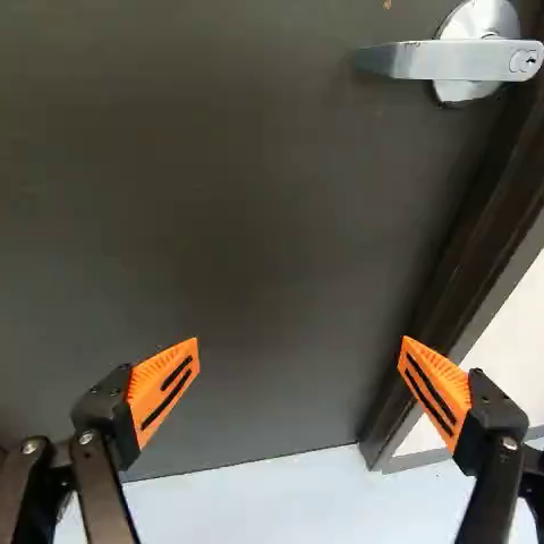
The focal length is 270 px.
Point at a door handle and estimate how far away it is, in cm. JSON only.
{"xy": [477, 51], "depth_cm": 19.3}
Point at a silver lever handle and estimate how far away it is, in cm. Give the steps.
Position in the image: (432, 59)
Endpoints: (355, 60), (542, 60)
Apparent size = 542 − 355 = 187 px
Real size ≈ 14.5 cm
Distance = focal length × real size / apparent size = 270 × 14.5 / 187 = 20.9 cm
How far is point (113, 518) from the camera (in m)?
0.080
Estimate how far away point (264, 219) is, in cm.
32.4
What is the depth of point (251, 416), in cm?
64.0
